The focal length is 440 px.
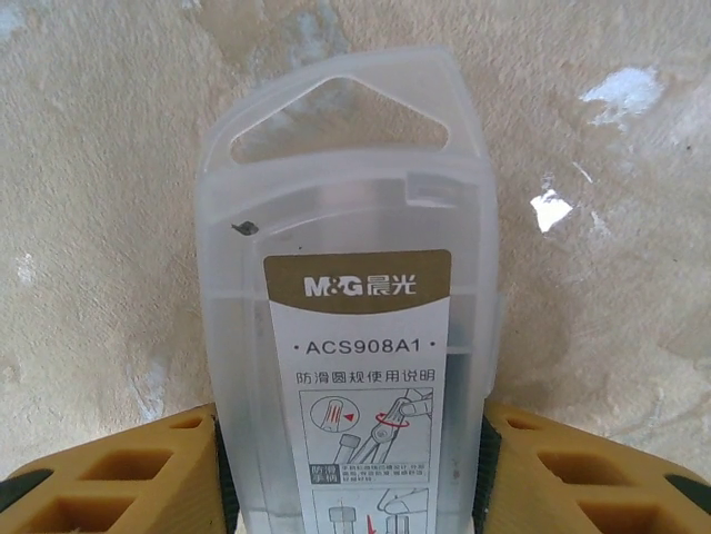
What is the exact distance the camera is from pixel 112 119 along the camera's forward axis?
0.06 meters

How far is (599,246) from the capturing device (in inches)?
2.81

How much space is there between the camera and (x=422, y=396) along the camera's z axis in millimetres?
68

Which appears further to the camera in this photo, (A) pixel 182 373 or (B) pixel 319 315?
(A) pixel 182 373

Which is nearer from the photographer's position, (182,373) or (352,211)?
(352,211)

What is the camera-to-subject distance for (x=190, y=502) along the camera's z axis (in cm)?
6.4

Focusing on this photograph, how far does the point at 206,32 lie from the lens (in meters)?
0.06

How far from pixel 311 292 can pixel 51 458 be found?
0.161 feet

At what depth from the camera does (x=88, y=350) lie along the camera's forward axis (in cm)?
8.3

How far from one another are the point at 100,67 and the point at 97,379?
59 millimetres

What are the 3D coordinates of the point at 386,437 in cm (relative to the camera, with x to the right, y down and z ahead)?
(0.5, 2.8, 7.0)

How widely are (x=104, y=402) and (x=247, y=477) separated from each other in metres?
0.04

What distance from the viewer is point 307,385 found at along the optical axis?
0.07 m

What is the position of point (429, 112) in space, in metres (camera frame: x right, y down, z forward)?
(0.011, -0.022, 0.063)

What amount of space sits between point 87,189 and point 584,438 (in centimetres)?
9.1

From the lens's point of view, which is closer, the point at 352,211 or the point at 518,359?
the point at 352,211

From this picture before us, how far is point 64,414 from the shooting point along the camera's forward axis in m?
0.09
